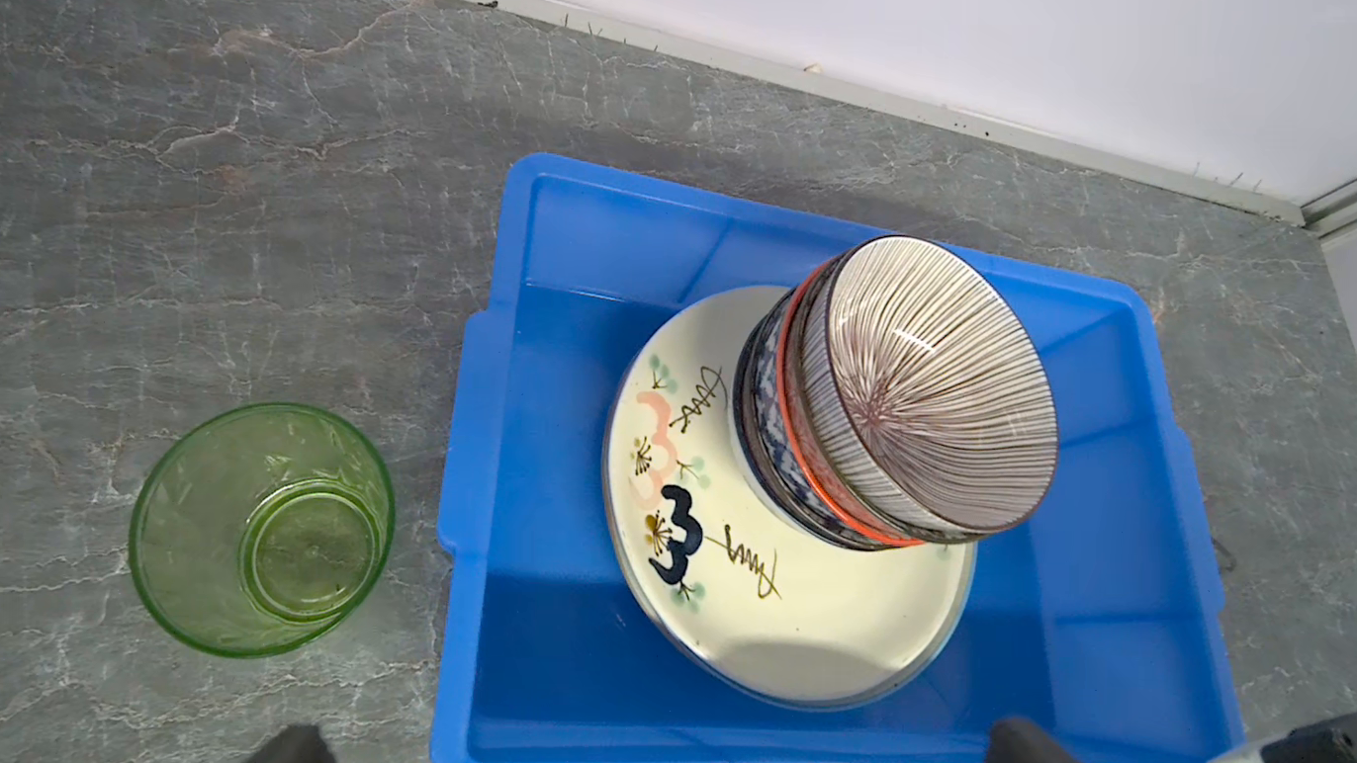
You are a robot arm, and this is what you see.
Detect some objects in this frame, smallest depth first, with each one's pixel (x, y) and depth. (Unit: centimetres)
1. blue patterned bowl: [764, 435], 27.6 cm
2. striped bowl: [924, 392], 30.2 cm
3. white plate: [783, 614], 33.1 cm

